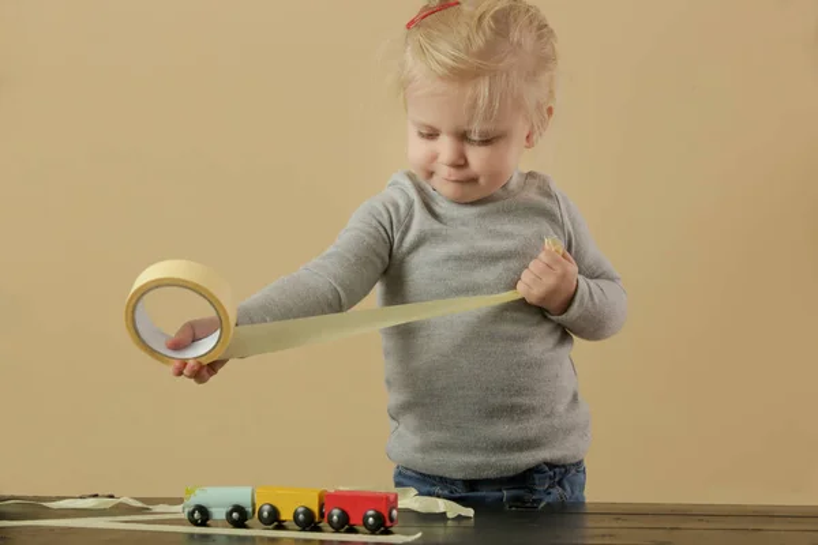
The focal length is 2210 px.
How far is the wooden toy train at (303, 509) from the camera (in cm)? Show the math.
Endpoints: (182, 504), (397, 512)
Physical span ≈ 18.8 cm
Span in pixels = √((397 − 182)² + (512 − 504)²) = 215 px
Depth = focal length × physical span / span in pixels = 2210 × 18.8 / 215 = 193.2 cm
